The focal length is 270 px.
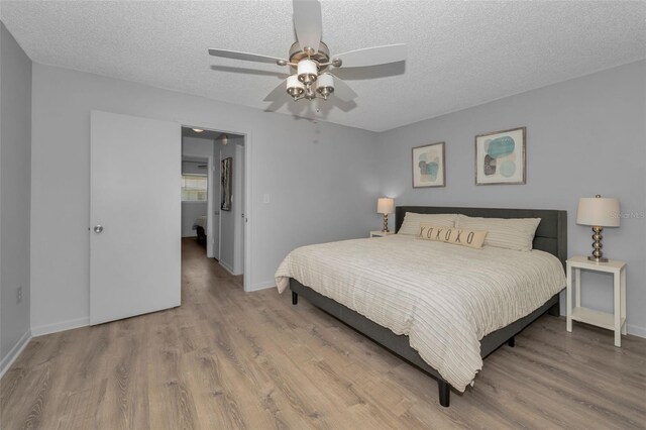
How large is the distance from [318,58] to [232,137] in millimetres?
3446

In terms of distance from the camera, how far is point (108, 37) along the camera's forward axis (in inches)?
83.2

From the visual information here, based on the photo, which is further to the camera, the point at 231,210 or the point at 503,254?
the point at 231,210

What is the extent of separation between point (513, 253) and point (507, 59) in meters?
1.78

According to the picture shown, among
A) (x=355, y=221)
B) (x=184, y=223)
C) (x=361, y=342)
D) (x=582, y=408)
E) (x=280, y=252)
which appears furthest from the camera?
(x=184, y=223)

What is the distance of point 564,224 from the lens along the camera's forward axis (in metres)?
2.86

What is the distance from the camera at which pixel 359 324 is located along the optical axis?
223cm

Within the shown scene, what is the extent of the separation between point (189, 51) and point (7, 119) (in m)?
1.40

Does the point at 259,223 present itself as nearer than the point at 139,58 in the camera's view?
No

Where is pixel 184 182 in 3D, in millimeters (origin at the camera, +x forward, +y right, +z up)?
(8984, -4553, 1076)

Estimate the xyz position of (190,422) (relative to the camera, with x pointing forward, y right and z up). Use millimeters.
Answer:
(1488, -721, -1127)

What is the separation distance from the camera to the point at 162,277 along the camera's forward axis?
3.00 m

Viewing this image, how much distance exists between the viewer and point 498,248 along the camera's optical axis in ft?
9.55

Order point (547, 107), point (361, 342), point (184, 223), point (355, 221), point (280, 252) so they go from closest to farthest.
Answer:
point (361, 342) < point (547, 107) < point (280, 252) < point (355, 221) < point (184, 223)

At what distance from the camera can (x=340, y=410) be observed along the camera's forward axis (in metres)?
1.59

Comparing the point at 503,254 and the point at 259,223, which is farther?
the point at 259,223

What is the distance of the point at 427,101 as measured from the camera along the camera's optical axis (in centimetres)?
345

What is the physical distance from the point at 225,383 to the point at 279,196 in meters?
2.53

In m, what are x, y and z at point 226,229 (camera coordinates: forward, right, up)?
(5.09, -1.79, -0.27)

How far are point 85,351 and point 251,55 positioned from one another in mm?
2577

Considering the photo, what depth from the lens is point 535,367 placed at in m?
1.98

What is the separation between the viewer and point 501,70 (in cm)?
262

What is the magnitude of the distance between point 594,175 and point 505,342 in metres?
1.93
